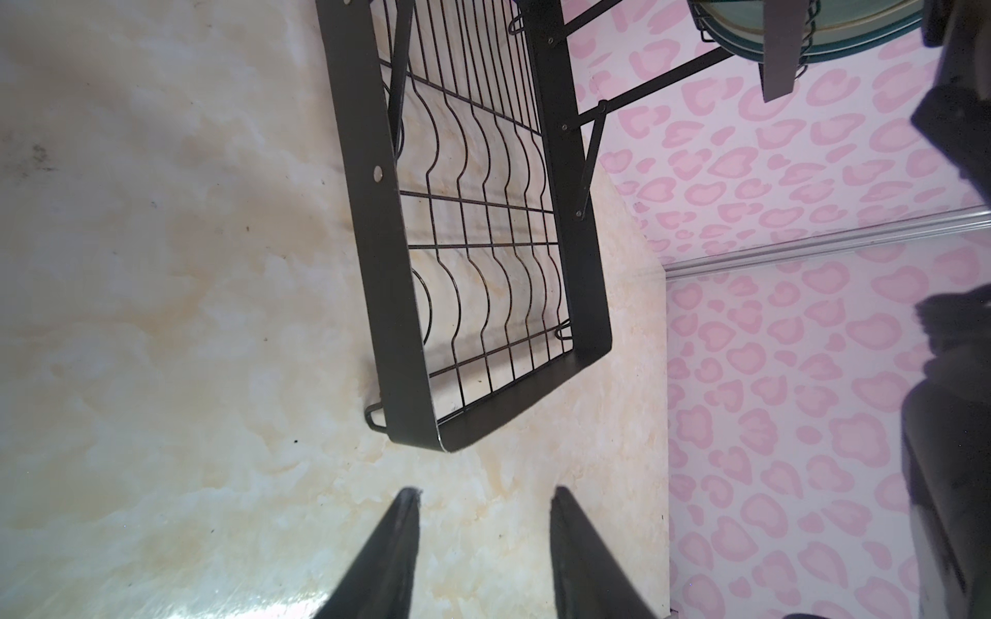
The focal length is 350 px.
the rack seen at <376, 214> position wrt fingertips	left: 63 mm, up: 43 mm, forward: 139 mm
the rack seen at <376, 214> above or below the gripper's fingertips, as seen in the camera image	above
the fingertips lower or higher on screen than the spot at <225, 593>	higher
